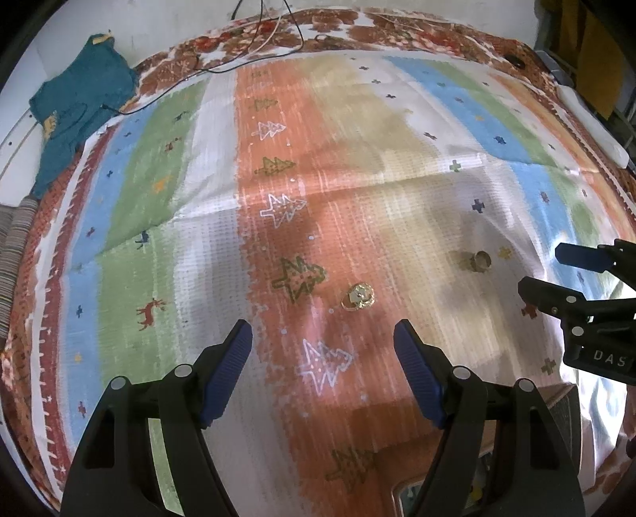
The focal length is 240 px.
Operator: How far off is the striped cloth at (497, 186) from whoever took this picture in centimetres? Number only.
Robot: 22
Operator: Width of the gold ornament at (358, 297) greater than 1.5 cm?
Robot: yes
